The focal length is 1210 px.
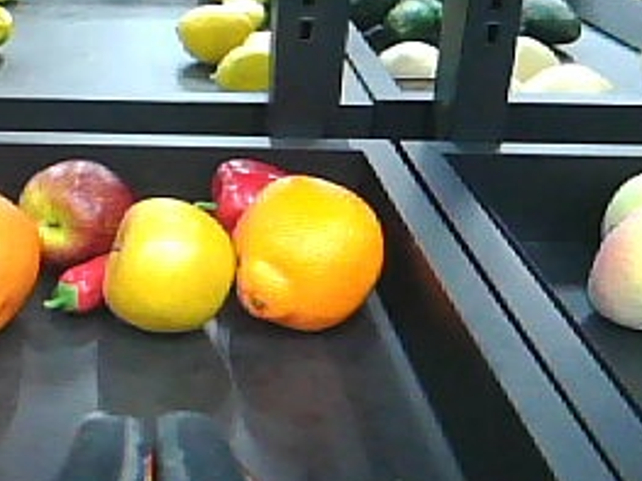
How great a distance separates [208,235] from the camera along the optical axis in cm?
72.1

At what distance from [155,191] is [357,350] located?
0.212m

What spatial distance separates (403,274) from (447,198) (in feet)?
0.251

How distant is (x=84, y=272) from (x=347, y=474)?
226 mm

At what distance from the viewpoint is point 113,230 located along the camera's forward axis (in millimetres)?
788

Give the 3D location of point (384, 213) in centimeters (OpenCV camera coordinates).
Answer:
(4.1, -1.8, 81.8)

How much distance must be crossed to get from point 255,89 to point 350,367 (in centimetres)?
47.5

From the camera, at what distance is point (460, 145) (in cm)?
91.6

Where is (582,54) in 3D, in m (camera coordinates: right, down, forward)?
(0.292, -0.211, 1.428)

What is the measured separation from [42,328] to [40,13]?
801 mm

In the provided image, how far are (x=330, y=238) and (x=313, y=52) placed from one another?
0.207 metres

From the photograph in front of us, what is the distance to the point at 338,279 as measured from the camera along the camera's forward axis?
2.386 ft

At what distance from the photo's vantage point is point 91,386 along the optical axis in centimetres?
67.7

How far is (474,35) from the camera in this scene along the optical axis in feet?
2.921

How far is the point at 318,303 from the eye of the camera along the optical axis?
0.729 meters

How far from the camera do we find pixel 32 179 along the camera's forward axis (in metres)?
0.796

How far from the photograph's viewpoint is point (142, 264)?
2.290 ft

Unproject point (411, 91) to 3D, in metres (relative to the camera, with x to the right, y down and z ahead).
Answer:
(0.078, -0.131, 1.081)
